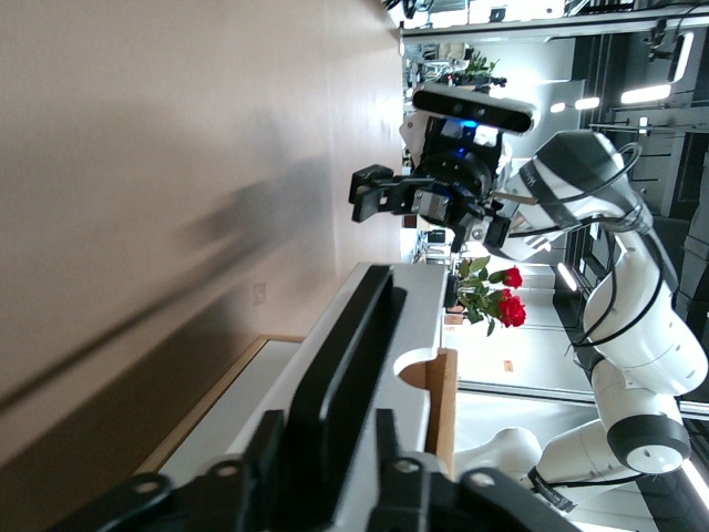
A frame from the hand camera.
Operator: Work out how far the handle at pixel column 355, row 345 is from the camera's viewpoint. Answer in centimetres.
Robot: 19.9 centimetres
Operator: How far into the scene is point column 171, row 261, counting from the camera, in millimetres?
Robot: 311 millimetres
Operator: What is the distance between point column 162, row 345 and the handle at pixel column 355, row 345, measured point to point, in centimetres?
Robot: 17.5 centimetres
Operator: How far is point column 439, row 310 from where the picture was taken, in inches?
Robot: 11.5 inches
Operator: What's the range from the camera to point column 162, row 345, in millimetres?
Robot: 305 millimetres
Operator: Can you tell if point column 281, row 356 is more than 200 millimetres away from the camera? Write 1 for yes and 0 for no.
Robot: 1
